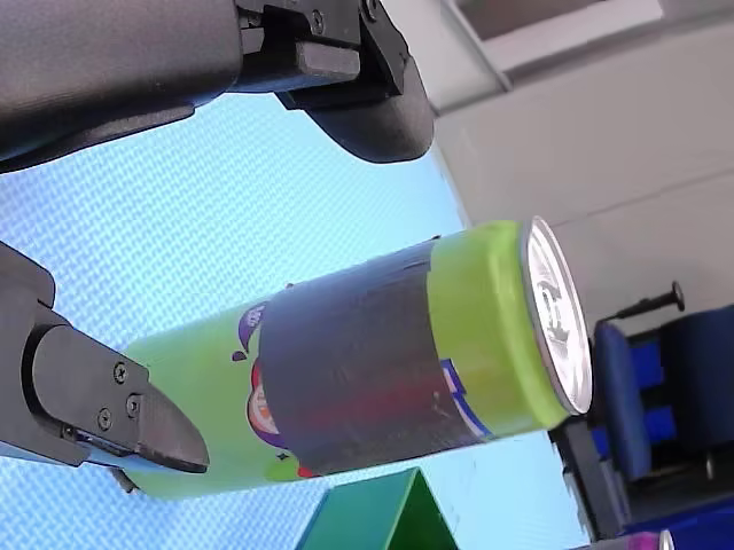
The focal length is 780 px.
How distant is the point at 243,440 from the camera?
8.26 inches

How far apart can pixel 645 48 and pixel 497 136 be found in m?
0.621

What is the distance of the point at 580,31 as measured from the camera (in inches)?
89.85

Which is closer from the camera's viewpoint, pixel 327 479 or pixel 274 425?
pixel 274 425

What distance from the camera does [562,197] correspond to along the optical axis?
2410 mm

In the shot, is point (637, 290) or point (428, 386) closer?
point (428, 386)

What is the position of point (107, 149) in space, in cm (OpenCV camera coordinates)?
(-7.6, -6.1, 27.3)

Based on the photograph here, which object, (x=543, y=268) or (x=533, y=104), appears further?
(x=533, y=104)

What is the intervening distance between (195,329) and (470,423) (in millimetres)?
89

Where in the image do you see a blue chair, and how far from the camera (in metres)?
[660, 378], 2.429 metres

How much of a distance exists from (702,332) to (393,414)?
7.404 ft

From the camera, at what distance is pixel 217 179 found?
13.22 inches

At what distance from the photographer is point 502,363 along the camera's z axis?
17.2cm

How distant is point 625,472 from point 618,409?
0.183m

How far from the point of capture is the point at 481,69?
93.67 inches

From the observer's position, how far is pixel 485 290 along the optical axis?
0.571ft

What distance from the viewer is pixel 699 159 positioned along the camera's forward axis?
7.153 feet

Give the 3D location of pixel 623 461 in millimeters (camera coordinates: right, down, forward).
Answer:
(860, 408, 1951)
